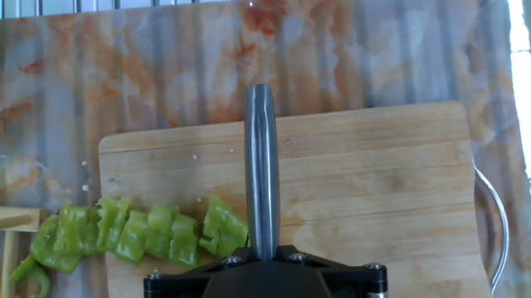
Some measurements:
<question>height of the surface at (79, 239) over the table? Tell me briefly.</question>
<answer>Its height is 2.5 centimetres.</answer>
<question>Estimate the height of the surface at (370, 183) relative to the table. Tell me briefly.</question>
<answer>It's 1.7 centimetres up.</answer>
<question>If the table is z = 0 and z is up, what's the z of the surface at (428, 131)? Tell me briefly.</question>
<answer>It's 1.6 centimetres up.</answer>
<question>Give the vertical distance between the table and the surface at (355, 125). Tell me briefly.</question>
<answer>It's 1.6 centimetres up.</answer>
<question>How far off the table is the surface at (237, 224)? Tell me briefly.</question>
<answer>It's 3.2 centimetres up.</answer>
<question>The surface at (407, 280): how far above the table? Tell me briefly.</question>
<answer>Its height is 1.5 centimetres.</answer>
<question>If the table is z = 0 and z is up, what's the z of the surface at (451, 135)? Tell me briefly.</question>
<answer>It's 1.6 centimetres up.</answer>
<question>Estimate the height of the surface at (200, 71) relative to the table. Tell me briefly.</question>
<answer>It's 0.0 centimetres up.</answer>
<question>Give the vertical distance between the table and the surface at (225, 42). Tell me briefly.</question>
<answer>It's 0.0 centimetres up.</answer>
